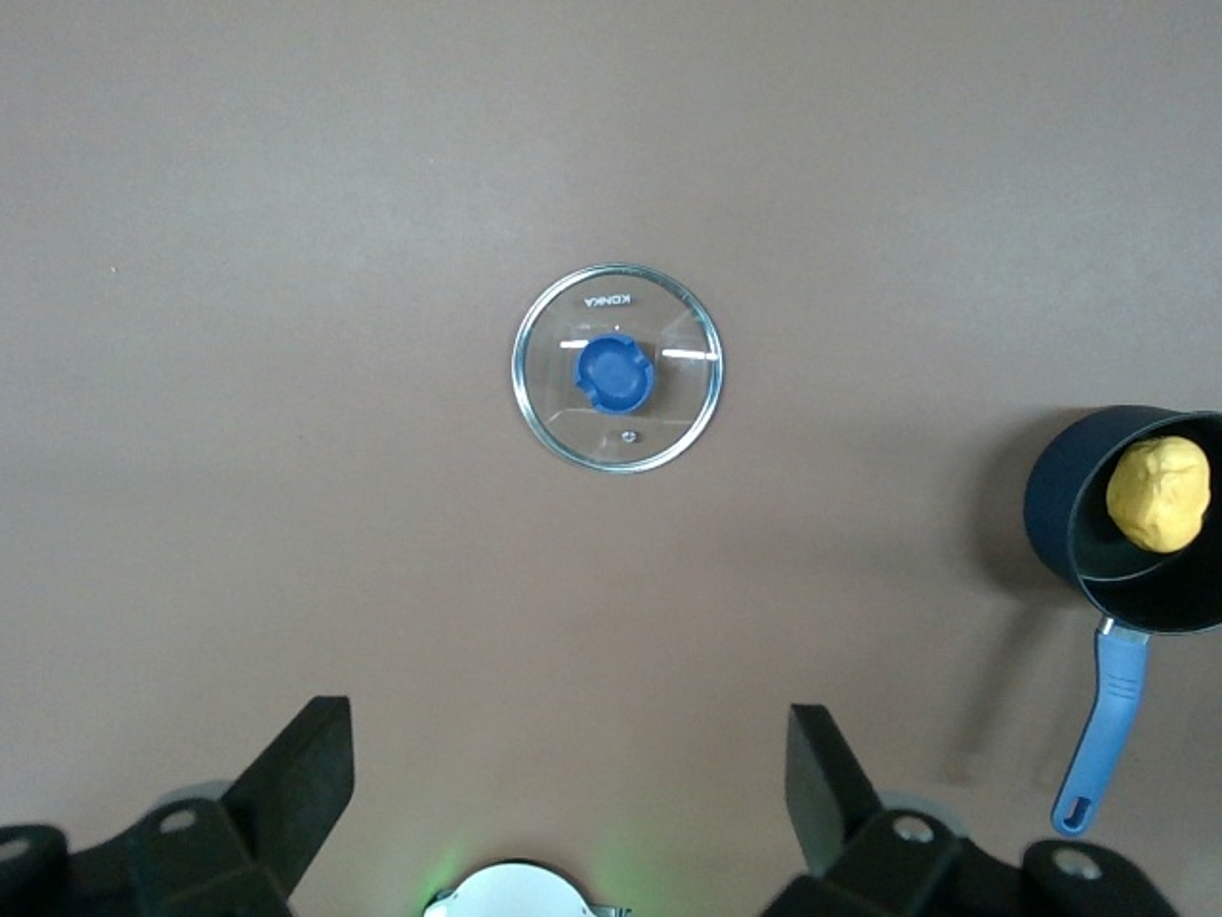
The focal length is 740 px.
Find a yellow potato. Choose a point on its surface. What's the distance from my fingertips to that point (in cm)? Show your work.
Where the fingertips would meet: pixel (570, 746), depth: about 16.4 cm
Yellow potato: pixel (1159, 482), depth: about 55.7 cm
Forward = object depth - fingertip depth = 55.7 - 16.4 = 39.3 cm
Right of the fingertips: about 42.3 cm
Down from the fingertips: about -5.0 cm
Distance = sqrt(forward^2 + right^2 + down^2) = sqrt(39.3^2 + 42.3^2 + (-5.0)^2) = 58.0 cm
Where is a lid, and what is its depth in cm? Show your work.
Location: (617, 352)
Opposite edges: (512, 368), (720, 368)
Apparent size = 720 - 512 = 208 px
Real size: about 17.2 cm
Depth = focal length * real size / apparent size = 740 * 17.2 / 208 = 61.2 cm
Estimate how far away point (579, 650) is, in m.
0.67
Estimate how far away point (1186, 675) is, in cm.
64.4
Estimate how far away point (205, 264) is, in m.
0.61
